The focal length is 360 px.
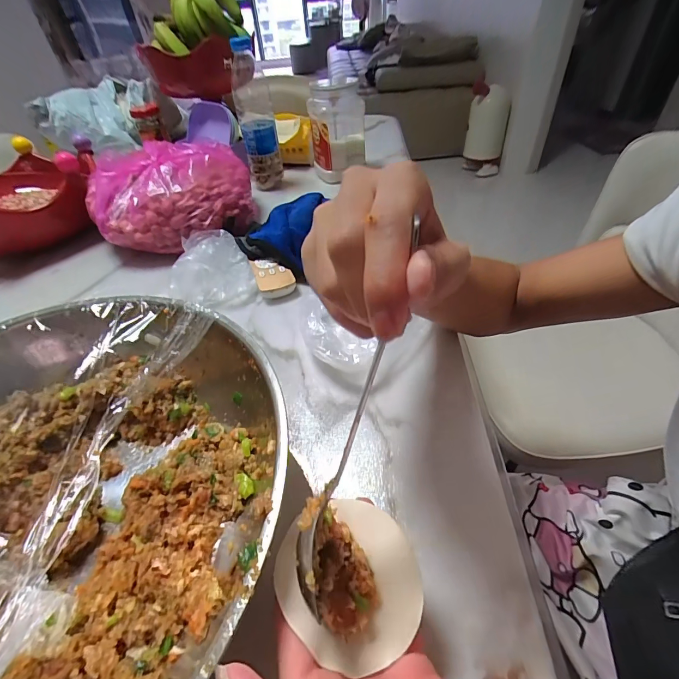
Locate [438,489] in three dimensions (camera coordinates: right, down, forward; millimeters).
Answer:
(75, 113, 274)

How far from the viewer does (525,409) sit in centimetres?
66.1

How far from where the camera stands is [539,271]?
364mm

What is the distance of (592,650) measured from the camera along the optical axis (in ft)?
1.28

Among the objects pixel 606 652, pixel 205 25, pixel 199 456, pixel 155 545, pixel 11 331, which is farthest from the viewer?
pixel 205 25

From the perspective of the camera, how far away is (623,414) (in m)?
0.64

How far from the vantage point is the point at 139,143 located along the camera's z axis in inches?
32.89

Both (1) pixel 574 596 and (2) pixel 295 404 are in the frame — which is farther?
(1) pixel 574 596

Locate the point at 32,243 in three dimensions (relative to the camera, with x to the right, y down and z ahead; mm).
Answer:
(-489, -152, 577)

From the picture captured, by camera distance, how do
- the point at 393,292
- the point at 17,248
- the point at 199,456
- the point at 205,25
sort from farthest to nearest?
the point at 205,25
the point at 17,248
the point at 199,456
the point at 393,292

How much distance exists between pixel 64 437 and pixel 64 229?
43.6 cm

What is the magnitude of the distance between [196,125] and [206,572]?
31.37 inches

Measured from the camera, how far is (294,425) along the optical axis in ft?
1.11

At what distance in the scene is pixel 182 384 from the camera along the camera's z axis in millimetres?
332

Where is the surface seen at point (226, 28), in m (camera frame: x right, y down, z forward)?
(-0.199, -0.547, 0.638)

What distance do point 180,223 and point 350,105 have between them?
0.38m

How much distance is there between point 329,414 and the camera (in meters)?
0.33

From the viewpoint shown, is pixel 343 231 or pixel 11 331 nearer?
pixel 343 231

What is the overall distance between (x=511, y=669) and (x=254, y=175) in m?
0.72

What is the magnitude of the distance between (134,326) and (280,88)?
108.6 cm

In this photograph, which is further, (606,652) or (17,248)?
(17,248)

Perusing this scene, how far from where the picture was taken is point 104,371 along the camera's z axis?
12.96 inches

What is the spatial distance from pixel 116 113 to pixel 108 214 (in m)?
0.52
